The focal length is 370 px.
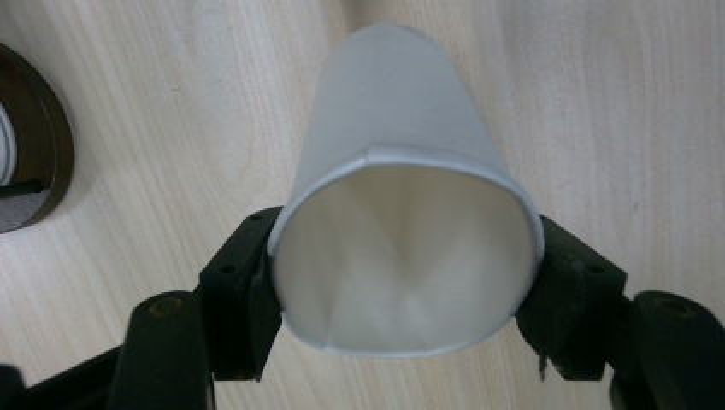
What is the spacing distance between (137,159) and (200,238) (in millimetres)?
54

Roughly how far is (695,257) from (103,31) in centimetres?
32.8

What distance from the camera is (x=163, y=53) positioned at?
0.187 meters

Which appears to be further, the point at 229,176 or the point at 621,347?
the point at 229,176

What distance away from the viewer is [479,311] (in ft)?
0.280

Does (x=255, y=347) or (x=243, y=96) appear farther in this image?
(x=243, y=96)

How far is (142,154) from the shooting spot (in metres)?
0.200

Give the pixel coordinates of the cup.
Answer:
(402, 171)

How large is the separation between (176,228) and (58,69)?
101 millimetres

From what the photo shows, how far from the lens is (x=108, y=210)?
209mm

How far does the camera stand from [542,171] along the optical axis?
189 millimetres

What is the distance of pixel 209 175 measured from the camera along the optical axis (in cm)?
20.0

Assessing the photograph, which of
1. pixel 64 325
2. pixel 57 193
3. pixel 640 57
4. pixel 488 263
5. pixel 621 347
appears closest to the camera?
pixel 621 347

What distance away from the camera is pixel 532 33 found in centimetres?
17.4

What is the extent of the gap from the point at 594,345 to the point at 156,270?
221 millimetres

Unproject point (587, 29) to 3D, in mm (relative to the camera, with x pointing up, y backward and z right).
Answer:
(82, -172, 105)

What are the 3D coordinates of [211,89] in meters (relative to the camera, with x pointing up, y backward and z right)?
(0.059, -0.190, -0.078)

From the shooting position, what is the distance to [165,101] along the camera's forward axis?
0.193 metres
